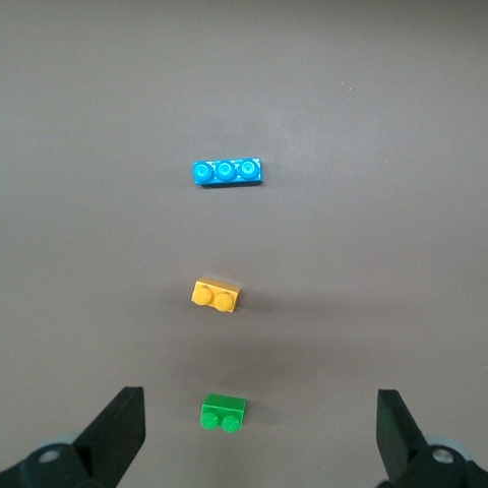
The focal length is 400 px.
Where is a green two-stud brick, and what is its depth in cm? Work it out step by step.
Location: (224, 412)
Edge pixels: (201, 410), (244, 416)
Span in pixels = √((244 - 201)² + (416 - 410)²) = 43 px
Actual span ≈ 6.3 cm
Distance = focal length · actual span / span in pixels = 400 · 6.3 / 43 = 58.6 cm
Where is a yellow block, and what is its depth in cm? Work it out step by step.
Location: (217, 294)
Edge pixels: (193, 288), (237, 301)
Span in pixels = √((237 - 193)² + (301 - 288)²) = 46 px
Actual span ≈ 6.5 cm
Distance = focal length · actual span / span in pixels = 400 · 6.5 / 46 = 56.5 cm
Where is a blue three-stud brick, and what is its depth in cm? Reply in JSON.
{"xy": [228, 172], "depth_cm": 54.1}
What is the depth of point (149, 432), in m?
0.63
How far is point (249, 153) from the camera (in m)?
0.59
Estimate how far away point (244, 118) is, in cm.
58.1
